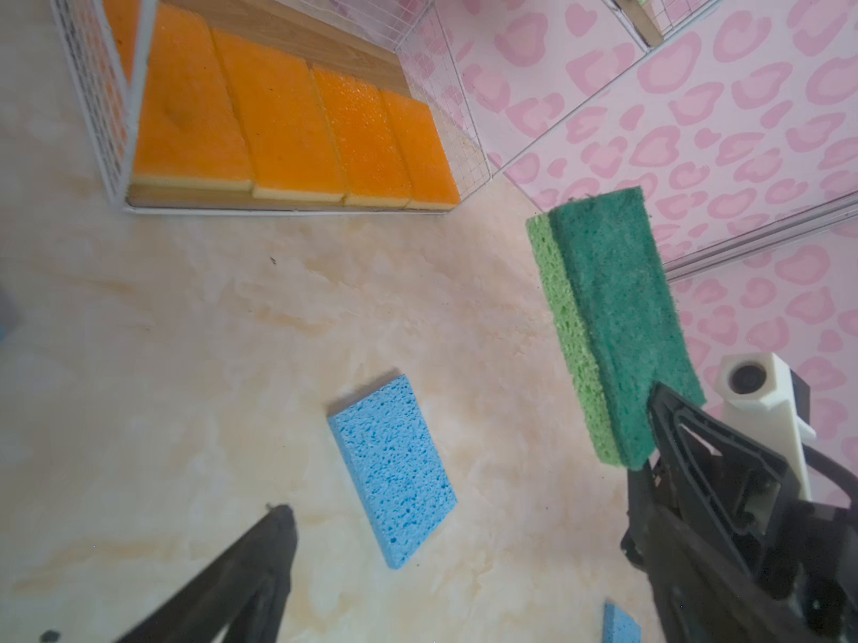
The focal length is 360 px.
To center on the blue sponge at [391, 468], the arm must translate left.
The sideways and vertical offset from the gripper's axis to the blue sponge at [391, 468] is 5.8 centimeters left and 14.1 centimeters down.
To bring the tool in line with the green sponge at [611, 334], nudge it right.
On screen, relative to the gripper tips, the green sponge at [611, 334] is higher.
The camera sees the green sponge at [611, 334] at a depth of 16.3 centimeters.
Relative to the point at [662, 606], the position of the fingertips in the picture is higher.
